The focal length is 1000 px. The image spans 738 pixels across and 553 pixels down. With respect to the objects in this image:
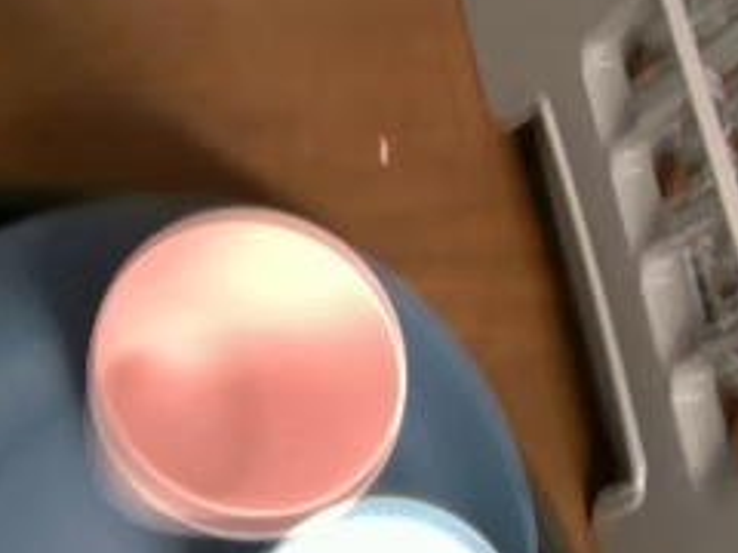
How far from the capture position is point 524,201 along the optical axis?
0.396 metres

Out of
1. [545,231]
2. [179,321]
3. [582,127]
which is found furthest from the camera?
[545,231]

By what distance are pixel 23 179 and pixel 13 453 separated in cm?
8.9

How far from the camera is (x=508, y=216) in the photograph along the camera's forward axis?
0.391 metres

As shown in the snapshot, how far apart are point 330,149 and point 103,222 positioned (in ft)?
0.381

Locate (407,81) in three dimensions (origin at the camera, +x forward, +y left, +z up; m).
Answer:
(0.393, -0.015, 0.076)

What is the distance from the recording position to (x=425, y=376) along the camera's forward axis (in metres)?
0.302

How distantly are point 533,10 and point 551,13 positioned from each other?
0.011 metres

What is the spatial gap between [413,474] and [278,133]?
0.133m

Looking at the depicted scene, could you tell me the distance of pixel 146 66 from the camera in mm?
352

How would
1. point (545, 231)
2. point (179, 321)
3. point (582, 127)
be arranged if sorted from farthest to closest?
point (545, 231)
point (582, 127)
point (179, 321)

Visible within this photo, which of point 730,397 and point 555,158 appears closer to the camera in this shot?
point 730,397

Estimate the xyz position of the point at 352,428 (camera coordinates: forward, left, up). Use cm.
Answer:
(24.5, 0.4, -3.7)

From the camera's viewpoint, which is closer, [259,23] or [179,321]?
[179,321]

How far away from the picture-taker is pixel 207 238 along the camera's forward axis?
0.784 ft

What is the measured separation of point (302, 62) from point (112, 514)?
0.179 meters

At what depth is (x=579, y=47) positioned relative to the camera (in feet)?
1.152

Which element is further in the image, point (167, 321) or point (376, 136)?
point (376, 136)

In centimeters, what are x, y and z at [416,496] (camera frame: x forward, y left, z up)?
(31.1, -1.5, -6.9)

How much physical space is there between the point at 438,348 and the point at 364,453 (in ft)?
0.218

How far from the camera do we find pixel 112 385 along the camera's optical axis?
222 millimetres

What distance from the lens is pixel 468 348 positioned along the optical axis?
14.43 inches

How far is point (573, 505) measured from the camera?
0.364 meters
